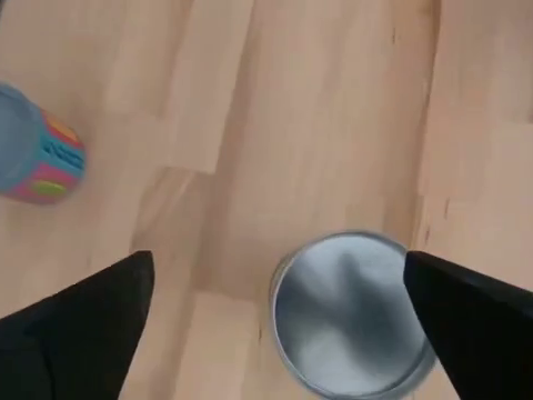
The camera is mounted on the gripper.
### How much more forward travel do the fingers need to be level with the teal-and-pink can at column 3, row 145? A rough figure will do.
11 centimeters.

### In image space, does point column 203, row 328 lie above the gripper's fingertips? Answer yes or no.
No.

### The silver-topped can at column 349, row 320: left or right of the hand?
Right.

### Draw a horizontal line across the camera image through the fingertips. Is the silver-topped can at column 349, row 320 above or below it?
Below.

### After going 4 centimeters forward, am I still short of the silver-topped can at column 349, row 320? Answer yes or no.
No.

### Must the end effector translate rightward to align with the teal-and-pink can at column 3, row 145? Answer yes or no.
No.

